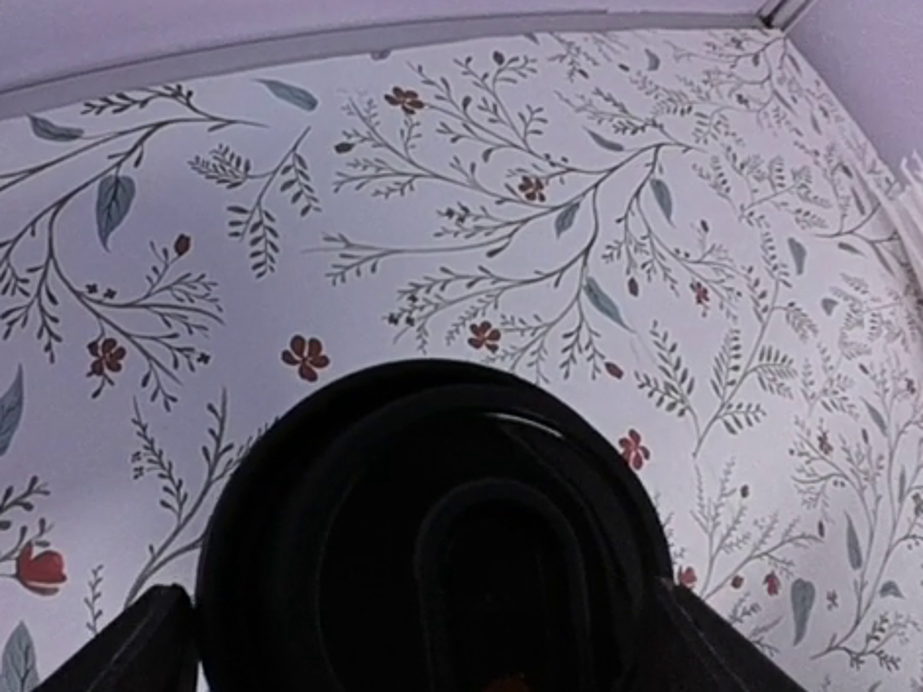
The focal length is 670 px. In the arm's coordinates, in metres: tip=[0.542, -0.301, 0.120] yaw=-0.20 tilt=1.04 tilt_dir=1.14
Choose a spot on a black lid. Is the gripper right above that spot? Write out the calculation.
Black lid: pixel (433, 555)
Going straight down, the gripper lands at: (418, 624)
Offset right in the picture ≈ 0.000 m
Offset up in the picture ≈ 0.010 m
Picture right, in the arm's axes = (cos(yaw), sin(yaw)) = (cos(-0.20), sin(-0.20)) = (0.980, -0.199)
Picture up, in the arm's axes = (-sin(yaw), cos(yaw)) = (0.199, 0.980)
Move = offset right × picture right + offset up × picture up = 0.000 × (0.980, -0.199) + 0.010 × (0.199, 0.980) = (0.002, 0.010) m
Target = tip + move = (0.542, -0.301) + (0.002, 0.010) = (0.544, -0.291) m
Distance to move = √(0.002² + 0.010²) = 0.010 m
Lined up (within 0.02 m)? 0.010 < 0.02, so yes
